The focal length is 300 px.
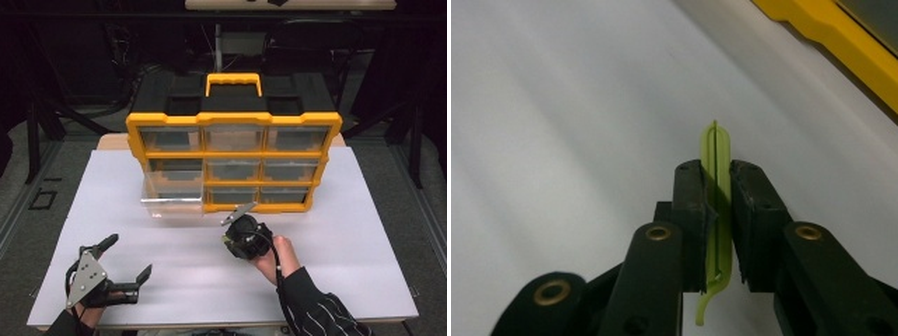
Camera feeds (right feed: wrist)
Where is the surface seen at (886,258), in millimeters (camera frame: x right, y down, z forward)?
(105, 45, 144)

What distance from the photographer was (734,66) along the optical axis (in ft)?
0.579

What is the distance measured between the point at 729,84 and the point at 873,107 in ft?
0.273

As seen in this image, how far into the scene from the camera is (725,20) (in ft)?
0.610

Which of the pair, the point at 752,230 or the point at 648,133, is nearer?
the point at 752,230

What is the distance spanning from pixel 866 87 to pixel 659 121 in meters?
0.122

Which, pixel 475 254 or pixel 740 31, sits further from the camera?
pixel 740 31

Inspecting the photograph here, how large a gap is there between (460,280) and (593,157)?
3.28 inches

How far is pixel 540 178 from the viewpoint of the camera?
16.0 cm

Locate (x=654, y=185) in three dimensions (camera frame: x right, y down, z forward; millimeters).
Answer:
(-10, 9, 158)

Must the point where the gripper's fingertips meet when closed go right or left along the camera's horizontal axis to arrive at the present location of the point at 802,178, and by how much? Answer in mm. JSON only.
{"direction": "right", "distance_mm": 52}

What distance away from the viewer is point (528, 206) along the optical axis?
0.156 meters

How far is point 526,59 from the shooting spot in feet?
0.594

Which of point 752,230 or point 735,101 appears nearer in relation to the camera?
point 752,230

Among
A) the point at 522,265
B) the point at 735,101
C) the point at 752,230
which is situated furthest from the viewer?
the point at 735,101

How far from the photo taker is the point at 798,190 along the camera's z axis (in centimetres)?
15.5

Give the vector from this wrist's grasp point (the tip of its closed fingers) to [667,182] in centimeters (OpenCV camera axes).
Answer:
(-1.8, 0.1, 4.6)

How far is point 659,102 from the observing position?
0.171 metres

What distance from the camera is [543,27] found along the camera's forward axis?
0.187m

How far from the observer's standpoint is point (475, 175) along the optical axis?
16.2 centimetres

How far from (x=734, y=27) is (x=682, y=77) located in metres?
0.048

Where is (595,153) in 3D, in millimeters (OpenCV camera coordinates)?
(-42, -8, 163)

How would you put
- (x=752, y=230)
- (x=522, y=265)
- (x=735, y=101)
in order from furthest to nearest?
1. (x=735, y=101)
2. (x=522, y=265)
3. (x=752, y=230)

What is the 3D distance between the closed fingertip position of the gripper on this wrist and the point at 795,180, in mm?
66

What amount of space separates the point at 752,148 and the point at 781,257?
0.323 ft

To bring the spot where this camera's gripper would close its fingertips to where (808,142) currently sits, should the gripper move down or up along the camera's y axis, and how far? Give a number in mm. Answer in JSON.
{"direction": "up", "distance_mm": 21}

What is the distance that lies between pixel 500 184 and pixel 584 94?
0.211 feet
